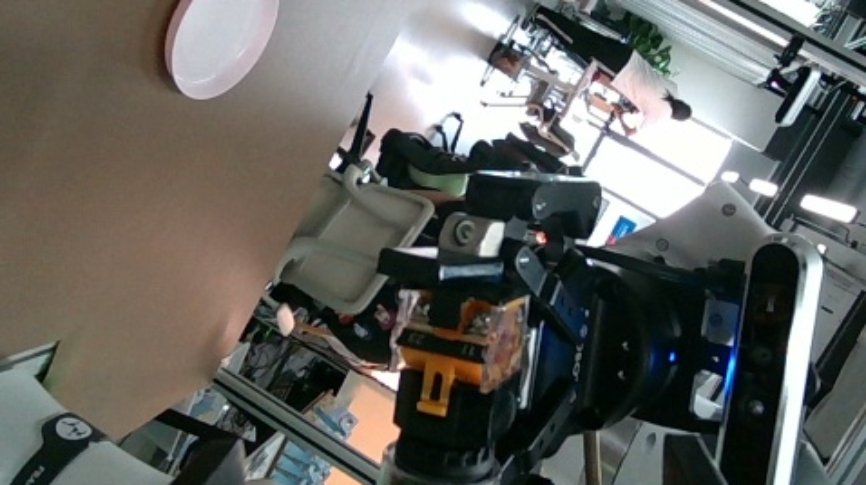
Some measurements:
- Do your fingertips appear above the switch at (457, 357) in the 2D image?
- No.
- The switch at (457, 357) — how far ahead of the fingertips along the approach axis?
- 7 cm more.
